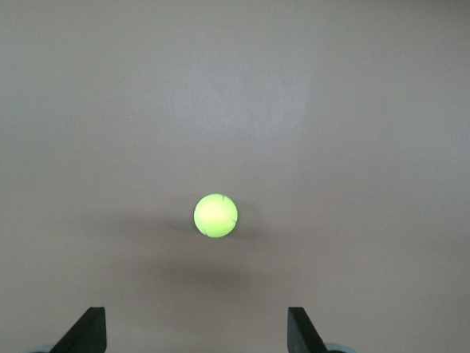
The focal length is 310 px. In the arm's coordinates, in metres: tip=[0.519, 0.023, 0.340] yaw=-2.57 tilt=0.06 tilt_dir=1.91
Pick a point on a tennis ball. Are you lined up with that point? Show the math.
Tennis ball: pixel (215, 215)
Spot straight below the gripper: (213, 206)
Offset right in the picture ≈ 0.004 m
Offset up in the picture ≈ -0.014 m
Picture right, in the arm's axes = (cos(yaw), sin(yaw)) = (cos(-2.57), sin(-2.57)) = (-0.841, -0.541)
Picture up, in the arm's axes = (-sin(yaw), cos(yaw)) = (0.541, -0.841)
Move = offset right × picture right + offset up × picture up = 0.004 × (-0.841, -0.541) + (-0.014) × (0.541, -0.841) = (-0.011, 0.010) m
Target = tip + move = (0.519, 0.023) + (-0.011, 0.010) = (0.508, 0.033) m
Length of the move = √((-0.011)² + 0.010²) = 0.015 m
Lined up (within 0.02 m)? 0.015 < 0.02, so yes
